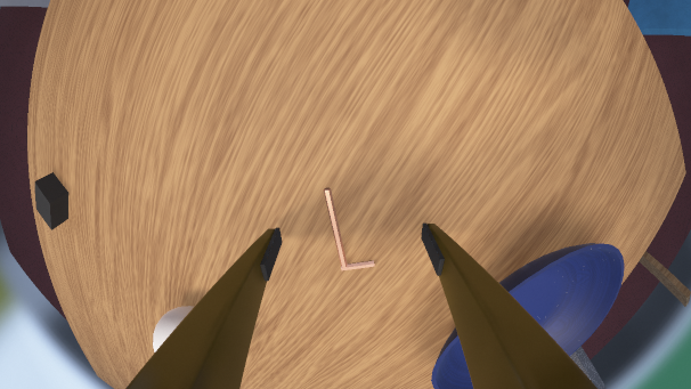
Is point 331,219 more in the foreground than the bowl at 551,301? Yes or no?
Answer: Yes
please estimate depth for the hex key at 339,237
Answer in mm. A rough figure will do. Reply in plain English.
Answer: The hex key at 339,237 lies at roughly 128 millimetres from the camera.
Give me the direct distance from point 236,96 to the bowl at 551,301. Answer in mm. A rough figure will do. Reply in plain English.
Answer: The straight-line distance between point 236,96 and the bowl at 551,301 is 251 millimetres.
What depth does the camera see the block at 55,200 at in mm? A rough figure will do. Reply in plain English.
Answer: The camera depth at the block at 55,200 is 113 millimetres.
